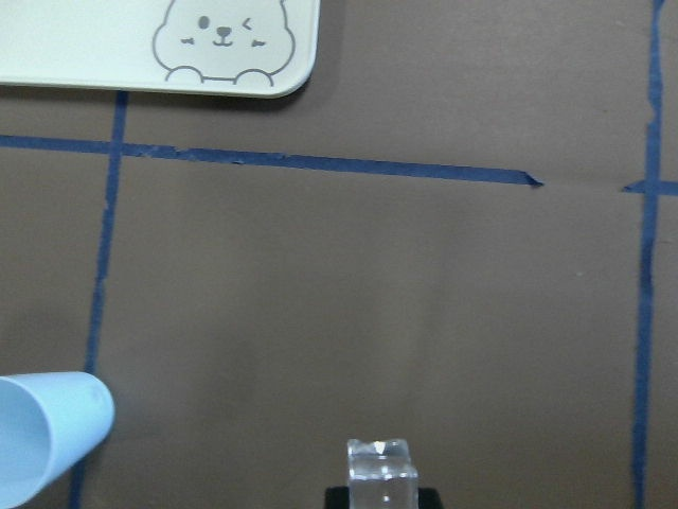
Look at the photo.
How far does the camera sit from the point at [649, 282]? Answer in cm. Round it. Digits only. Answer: 34
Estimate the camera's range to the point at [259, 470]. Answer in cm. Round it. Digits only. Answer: 35
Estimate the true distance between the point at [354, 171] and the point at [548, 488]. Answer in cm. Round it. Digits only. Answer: 26
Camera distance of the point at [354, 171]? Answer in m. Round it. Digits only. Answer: 0.36
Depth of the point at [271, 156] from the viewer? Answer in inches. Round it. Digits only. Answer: 15
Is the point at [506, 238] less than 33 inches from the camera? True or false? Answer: True.
